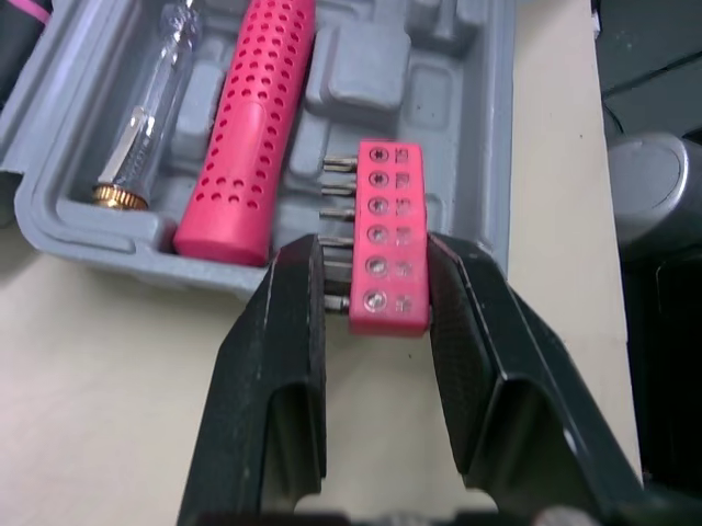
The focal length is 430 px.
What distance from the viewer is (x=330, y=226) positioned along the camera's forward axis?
120mm

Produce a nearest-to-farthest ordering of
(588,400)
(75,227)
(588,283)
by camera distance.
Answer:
1. (588,400)
2. (75,227)
3. (588,283)

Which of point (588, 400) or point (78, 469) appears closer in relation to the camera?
point (588, 400)

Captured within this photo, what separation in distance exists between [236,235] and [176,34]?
7.1 centimetres

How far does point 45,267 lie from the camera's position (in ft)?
0.39

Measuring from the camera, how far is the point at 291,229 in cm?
12.0

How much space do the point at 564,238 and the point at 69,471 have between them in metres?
0.15

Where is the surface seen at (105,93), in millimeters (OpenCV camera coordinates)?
(-68, -47, 119)

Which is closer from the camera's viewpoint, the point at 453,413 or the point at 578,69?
the point at 453,413

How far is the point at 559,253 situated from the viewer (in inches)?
5.25

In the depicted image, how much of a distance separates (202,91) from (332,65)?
40mm

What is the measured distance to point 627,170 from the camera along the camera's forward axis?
29.6 cm

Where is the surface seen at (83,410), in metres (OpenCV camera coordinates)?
(-0.068, 0.038, 0.109)

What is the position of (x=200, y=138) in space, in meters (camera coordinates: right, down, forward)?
(-0.043, -0.035, 0.123)

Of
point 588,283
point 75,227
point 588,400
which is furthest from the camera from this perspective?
point 588,283

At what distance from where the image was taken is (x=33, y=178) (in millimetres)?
103

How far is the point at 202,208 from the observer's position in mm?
106

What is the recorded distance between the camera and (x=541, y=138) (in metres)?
0.15

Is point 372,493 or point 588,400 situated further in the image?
point 372,493

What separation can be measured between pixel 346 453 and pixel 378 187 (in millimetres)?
66

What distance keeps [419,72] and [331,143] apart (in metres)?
0.04

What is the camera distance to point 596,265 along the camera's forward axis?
5.22 inches
